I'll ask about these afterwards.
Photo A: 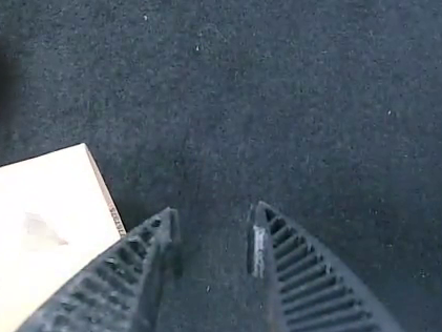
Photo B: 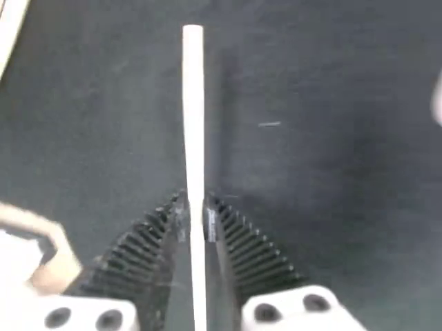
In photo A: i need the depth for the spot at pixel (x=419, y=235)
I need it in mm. about 199 mm
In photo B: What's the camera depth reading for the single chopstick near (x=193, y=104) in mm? about 121 mm
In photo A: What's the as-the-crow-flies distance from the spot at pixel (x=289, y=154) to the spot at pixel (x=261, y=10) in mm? about 72 mm
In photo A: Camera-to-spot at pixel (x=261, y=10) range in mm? about 226 mm
